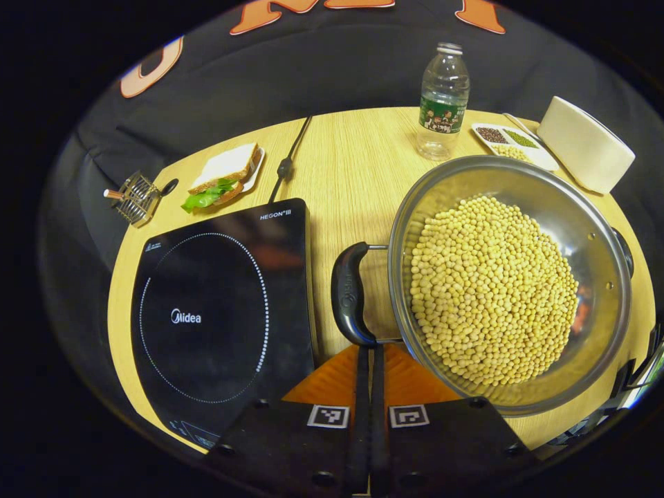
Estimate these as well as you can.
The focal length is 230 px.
Where in the image do you see a light wooden table, and how far from the camera (in m)? Not visible? Then just say 'N/A'.
(348, 167), 0.300 m
Give me the range from the camera to pixel (407, 179). Measure in m.
0.267
Point to the pot. Not visible? Then just say 'N/A'.
(514, 277)
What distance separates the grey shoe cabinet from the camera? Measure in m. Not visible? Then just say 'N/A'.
N/A
Can the camera see the induction cooktop right now? Return a boolean.
true
